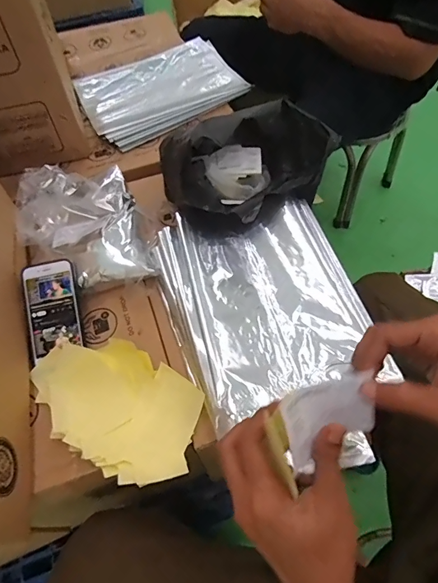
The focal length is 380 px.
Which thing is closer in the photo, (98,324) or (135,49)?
(98,324)

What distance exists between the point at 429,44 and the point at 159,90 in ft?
1.634

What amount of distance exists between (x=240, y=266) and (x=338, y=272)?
0.424 ft

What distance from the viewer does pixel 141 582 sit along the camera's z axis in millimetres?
367

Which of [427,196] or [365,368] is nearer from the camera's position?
[365,368]

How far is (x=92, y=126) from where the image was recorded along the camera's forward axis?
0.741 m

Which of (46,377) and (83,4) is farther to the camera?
(83,4)

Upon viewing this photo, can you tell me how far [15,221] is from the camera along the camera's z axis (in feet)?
1.766

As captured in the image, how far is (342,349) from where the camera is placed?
1.414 ft

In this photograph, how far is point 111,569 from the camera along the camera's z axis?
0.366 meters

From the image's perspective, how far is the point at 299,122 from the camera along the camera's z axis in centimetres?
54.2

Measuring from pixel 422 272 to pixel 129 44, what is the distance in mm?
823

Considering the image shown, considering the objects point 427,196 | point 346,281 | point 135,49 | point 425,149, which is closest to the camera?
point 346,281

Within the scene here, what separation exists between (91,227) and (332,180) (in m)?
0.848

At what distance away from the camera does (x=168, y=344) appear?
49.2 centimetres

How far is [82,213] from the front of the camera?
1.894ft

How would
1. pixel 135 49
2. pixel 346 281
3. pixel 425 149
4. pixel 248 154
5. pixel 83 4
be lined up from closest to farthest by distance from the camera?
pixel 346 281 → pixel 248 154 → pixel 135 49 → pixel 425 149 → pixel 83 4

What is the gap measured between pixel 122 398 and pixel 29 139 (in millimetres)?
451

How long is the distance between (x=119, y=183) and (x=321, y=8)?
1.461 ft

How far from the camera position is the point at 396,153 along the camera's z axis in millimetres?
1124

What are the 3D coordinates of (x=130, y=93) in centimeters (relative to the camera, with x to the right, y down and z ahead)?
(-17.8, -40.1, 77.3)

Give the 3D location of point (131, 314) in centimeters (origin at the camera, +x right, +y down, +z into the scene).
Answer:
(-12.0, 3.1, 52.3)

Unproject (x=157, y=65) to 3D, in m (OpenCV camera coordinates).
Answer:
(-0.127, -0.471, 0.794)
